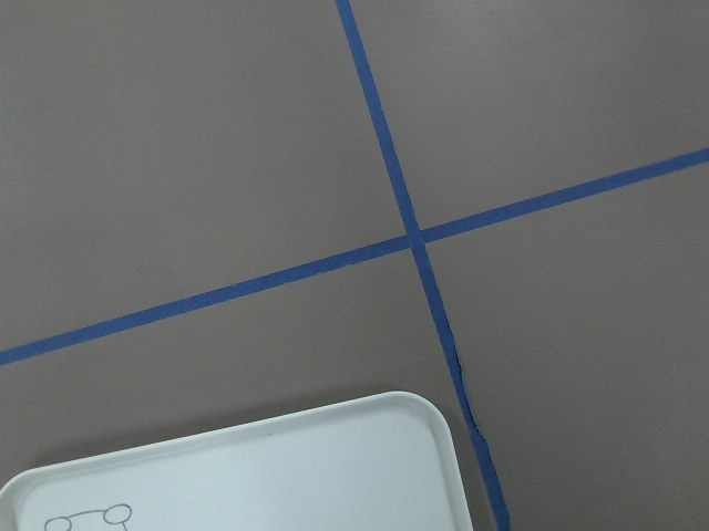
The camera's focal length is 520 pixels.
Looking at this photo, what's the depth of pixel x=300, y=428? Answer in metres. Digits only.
0.349
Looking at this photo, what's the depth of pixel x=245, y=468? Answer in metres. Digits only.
0.347
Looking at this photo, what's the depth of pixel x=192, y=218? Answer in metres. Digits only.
0.373
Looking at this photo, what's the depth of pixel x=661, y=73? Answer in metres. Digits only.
0.377
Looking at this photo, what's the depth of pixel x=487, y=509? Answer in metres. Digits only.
0.339
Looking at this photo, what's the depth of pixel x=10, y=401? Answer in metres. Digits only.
0.359
